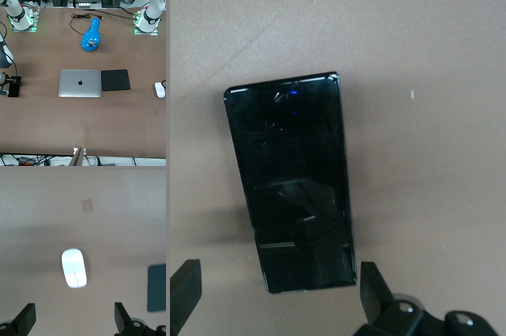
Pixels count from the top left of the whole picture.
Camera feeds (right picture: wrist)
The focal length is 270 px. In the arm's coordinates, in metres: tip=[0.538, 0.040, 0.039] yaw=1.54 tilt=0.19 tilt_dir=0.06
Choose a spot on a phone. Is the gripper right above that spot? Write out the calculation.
Phone: pixel (289, 179)
Where the gripper would land: (284, 239)
Offset right in the picture ≈ 0.005 m
Offset up in the picture ≈ 0.046 m
Picture right, in the arm's axes = (cos(yaw), sin(yaw)) = (cos(1.54), sin(1.54)) = (0.031, 1.000)
Picture up, in the arm's axes = (-sin(yaw), cos(yaw)) = (-1.000, 0.031)
Move = offset right * picture right + offset up * picture up = 0.005 * (0.031, 1.000) + 0.046 * (-1.000, 0.031) = (-0.046, 0.006) m
Target = tip + move = (0.538, 0.040) + (-0.046, 0.006) = (0.492, 0.046) m
Distance to move = sqrt((-0.046)^2 + 0.006^2) = 0.046 m
Lined up (within 0.02 m)? 0.046 >= 0.02, so no
